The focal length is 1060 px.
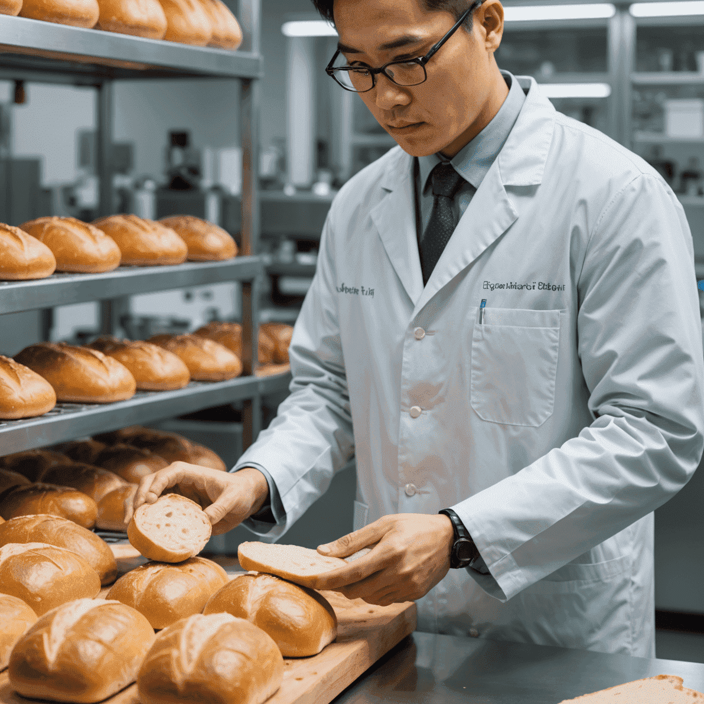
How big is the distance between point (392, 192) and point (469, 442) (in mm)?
444

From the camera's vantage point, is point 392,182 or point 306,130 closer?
point 392,182

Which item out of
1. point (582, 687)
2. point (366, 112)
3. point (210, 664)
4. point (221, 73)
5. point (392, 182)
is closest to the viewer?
point (210, 664)

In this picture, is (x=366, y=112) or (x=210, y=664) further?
(x=366, y=112)

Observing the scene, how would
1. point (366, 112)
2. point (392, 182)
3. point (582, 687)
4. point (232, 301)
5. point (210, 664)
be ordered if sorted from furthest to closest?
point (366, 112)
point (232, 301)
point (392, 182)
point (582, 687)
point (210, 664)

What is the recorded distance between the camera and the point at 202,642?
1.09m

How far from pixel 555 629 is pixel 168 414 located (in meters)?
0.95

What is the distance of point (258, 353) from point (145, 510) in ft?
5.20

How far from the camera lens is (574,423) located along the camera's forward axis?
5.15ft

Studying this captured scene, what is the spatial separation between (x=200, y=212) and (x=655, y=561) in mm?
2466

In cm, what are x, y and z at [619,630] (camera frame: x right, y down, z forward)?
(40, 42, 161)

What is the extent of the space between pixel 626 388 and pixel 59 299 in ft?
3.22

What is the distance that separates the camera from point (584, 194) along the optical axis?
1522 millimetres

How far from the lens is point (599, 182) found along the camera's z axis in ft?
4.98

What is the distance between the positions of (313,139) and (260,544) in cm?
712

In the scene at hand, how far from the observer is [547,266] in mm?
1551

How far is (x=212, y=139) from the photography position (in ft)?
28.2

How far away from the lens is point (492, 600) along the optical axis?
159 cm

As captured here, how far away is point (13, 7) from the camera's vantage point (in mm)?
1815

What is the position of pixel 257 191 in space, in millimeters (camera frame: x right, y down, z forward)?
(-220, -376, 2462)

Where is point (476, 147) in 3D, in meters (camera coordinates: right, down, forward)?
(0.19, -0.32, 1.65)

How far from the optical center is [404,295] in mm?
1680

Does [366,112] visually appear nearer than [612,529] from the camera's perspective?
No
